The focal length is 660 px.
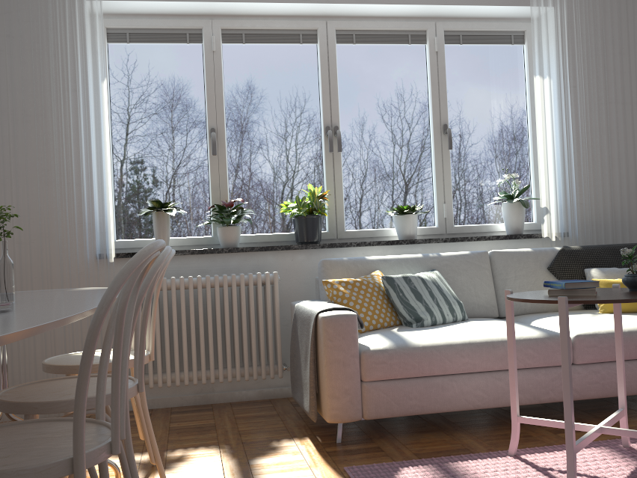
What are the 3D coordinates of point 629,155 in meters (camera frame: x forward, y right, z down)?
(4.52, 2.08, -0.55)

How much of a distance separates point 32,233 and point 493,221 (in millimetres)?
2997

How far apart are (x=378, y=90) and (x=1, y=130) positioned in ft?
7.83

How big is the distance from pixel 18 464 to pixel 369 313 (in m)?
2.39

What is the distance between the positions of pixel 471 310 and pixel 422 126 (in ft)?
4.53

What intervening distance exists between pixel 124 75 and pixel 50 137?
69 centimetres

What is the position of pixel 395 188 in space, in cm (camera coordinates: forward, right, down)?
(452, 52, -34)

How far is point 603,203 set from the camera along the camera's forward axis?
444 centimetres

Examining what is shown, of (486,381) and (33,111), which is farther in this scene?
(33,111)

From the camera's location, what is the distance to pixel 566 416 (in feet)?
7.42

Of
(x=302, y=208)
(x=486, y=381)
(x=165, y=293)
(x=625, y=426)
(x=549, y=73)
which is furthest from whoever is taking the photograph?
(x=549, y=73)

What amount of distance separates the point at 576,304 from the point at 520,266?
5.47 ft

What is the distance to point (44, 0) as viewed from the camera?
3.80 m

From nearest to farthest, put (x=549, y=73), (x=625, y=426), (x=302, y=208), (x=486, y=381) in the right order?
(x=625, y=426) < (x=486, y=381) < (x=302, y=208) < (x=549, y=73)

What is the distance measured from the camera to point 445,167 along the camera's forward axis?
179 inches

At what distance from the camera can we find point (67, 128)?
3.79 m

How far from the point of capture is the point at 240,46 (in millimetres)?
4343

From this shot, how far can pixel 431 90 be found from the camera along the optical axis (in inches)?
179

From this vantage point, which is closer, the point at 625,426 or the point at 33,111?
the point at 625,426

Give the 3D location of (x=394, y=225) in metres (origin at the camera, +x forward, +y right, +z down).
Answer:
(4.51, 0.51, -0.09)

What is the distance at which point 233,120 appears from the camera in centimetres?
432

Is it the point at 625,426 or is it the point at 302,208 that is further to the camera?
the point at 302,208

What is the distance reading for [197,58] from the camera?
4.29 meters
